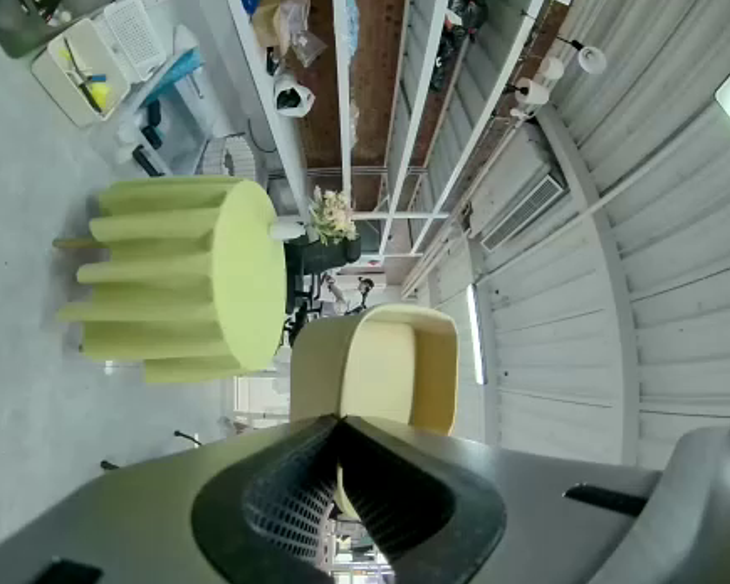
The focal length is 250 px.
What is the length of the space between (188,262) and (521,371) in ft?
11.118

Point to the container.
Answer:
(401, 368)

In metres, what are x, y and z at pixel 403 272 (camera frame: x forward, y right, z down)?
(6.366, 0.968, -0.483)

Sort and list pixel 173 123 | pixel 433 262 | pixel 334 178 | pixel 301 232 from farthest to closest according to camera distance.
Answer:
1. pixel 433 262
2. pixel 334 178
3. pixel 173 123
4. pixel 301 232

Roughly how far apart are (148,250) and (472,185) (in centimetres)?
333.6

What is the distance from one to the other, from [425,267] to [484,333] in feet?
7.026

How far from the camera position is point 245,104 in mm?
1764

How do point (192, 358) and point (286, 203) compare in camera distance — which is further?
point (286, 203)

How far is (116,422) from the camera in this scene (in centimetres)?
75.4

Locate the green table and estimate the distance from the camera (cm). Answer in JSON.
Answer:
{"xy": [224, 276], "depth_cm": 55.7}

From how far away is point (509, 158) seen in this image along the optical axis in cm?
232.8

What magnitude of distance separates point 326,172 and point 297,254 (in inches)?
46.47

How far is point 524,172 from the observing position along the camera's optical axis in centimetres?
212.8

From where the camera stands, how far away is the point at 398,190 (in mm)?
2205

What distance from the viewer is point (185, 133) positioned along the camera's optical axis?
1.268 m

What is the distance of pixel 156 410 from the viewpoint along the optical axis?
3.428ft

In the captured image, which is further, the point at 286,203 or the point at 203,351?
the point at 286,203

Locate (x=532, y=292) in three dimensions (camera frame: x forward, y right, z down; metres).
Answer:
(2.629, 1.879, 0.001)

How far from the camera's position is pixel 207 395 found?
1.589 metres
